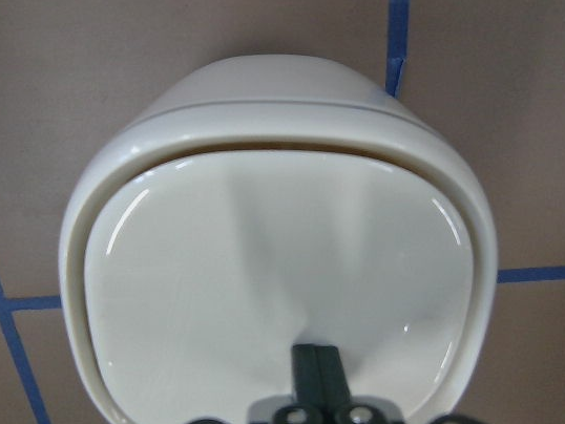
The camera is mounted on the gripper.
Depth to pixel (x=246, y=20), please. I need it in centimetres. Round it. Write numbers in words.

twenty-three centimetres

What's the distance from my viewpoint to pixel (x=30, y=345) in centimetres? Round it. Write numbers in words.

thirty-two centimetres

Pixel (x=334, y=344) vs pixel (x=223, y=40), which is nearer the lens?

pixel (x=334, y=344)

What distance separates pixel (x=274, y=353) from the camera in centimetres? Round it. Write numbers in words.

fifteen centimetres

how far away is pixel (x=432, y=281) from the camera in this shot
I need it in centimetres. Round it. Write numbers in words.

fourteen centimetres

What is the distance between the camera and pixel (x=561, y=147) in centimetres? Round it. Write numbers in words.

twenty-six centimetres

